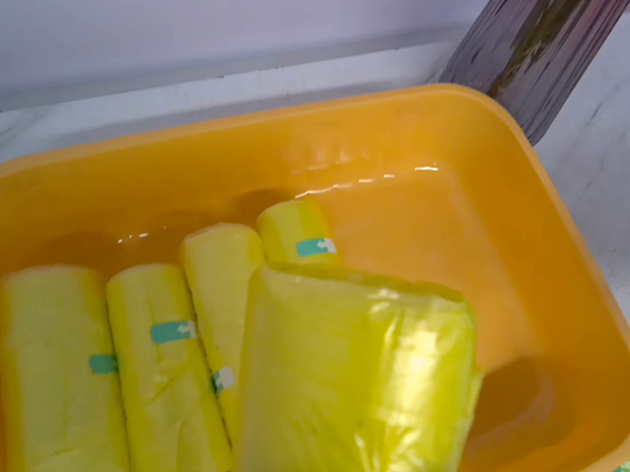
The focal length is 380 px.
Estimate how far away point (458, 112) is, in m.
0.277
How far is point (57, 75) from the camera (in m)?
0.314
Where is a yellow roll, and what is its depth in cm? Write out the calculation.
Pixel: (179, 446)
Endpoints: (124, 407), (213, 394)
Size in the image = sqrt((213 - 124)^2 + (407 - 394)^2) = 90 px
Real size: about 4.4 cm
Depth = focal length * real size / size in the image = 380 * 4.4 / 90 = 18.6 cm
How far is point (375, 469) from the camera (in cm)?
6.2
